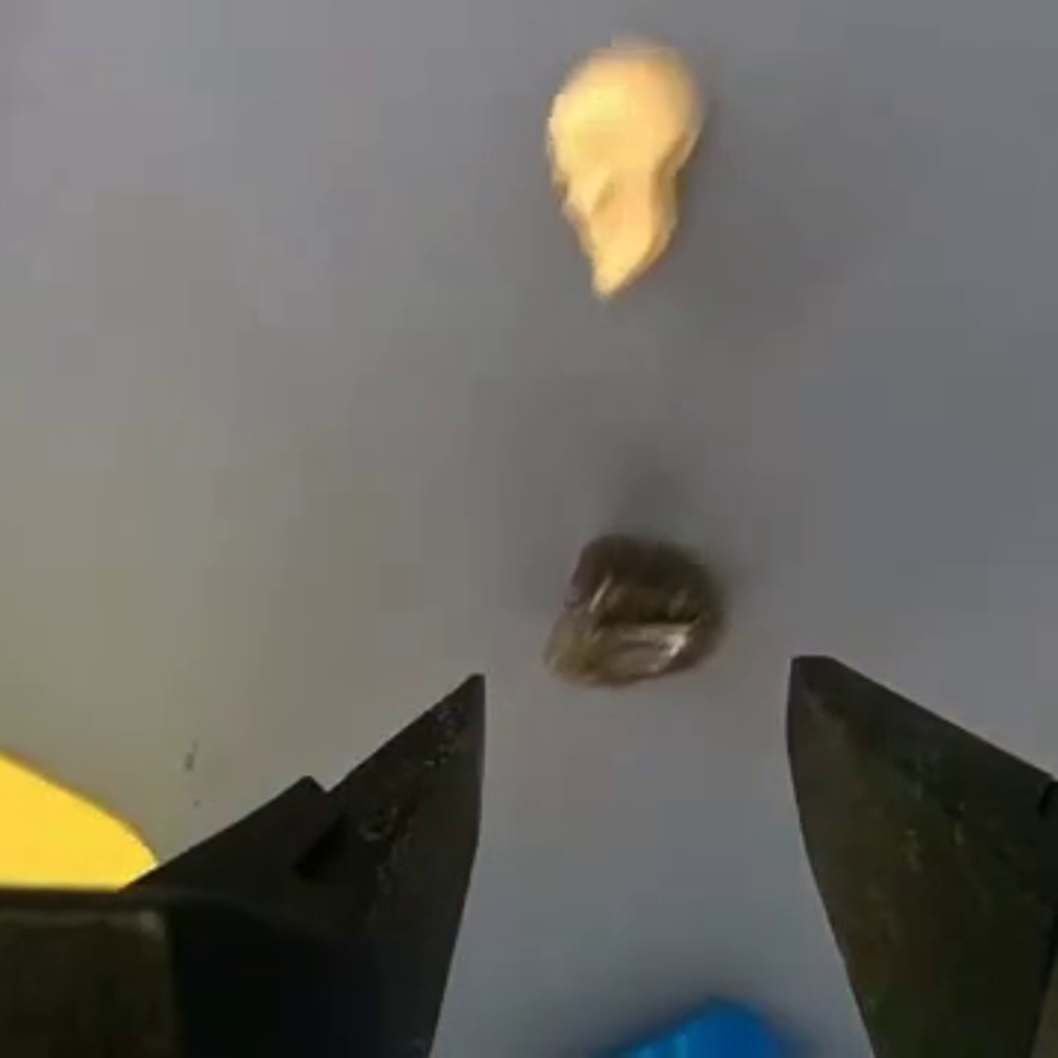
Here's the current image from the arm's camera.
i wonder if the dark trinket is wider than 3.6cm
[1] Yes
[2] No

2

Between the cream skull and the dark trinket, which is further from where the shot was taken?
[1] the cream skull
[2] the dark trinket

2

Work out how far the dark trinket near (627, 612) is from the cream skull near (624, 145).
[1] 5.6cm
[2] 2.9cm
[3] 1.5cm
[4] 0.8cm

1

